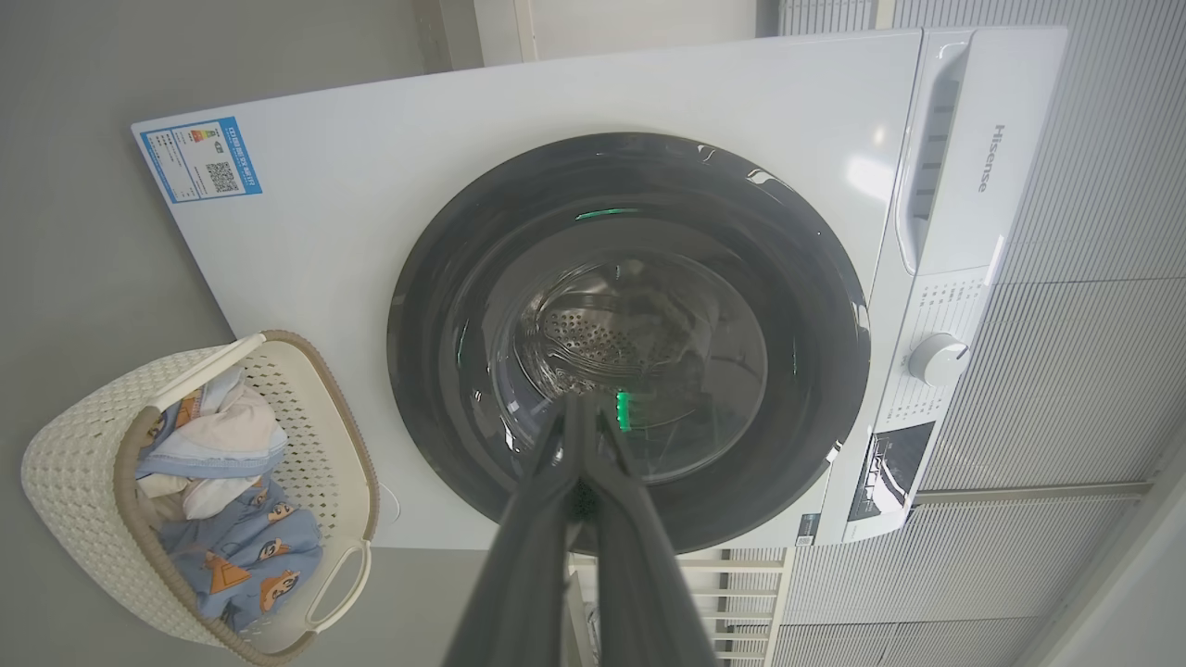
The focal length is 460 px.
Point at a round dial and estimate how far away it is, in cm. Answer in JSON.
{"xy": [939, 360], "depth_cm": 45.9}
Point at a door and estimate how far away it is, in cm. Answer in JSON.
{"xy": [435, 307], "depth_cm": 43.9}
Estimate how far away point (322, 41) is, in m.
0.714
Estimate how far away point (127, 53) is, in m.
0.414
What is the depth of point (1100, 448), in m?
1.604
